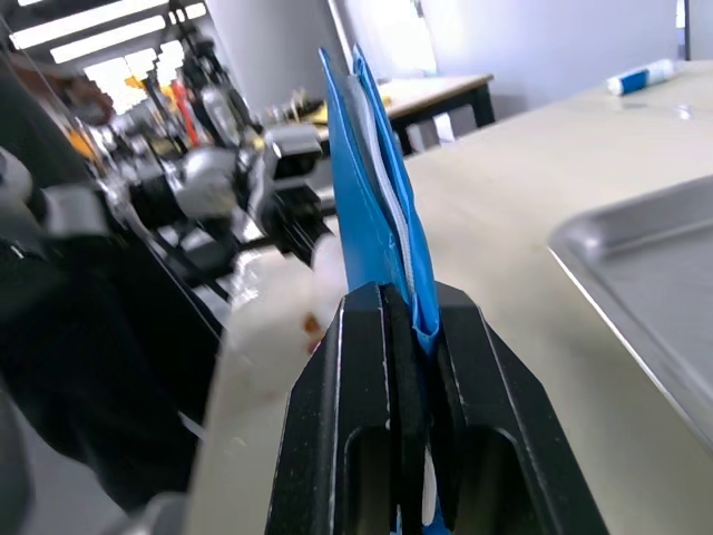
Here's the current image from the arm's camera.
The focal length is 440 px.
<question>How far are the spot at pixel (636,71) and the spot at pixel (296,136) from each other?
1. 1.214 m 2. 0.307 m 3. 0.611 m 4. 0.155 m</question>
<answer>3</answer>
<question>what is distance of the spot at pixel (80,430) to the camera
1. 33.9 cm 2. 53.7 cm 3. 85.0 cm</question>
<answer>3</answer>
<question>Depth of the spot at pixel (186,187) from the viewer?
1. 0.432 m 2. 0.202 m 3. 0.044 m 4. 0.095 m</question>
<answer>1</answer>
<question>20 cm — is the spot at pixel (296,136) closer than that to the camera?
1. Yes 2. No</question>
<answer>2</answer>
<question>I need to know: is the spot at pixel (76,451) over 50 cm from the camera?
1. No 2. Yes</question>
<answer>2</answer>
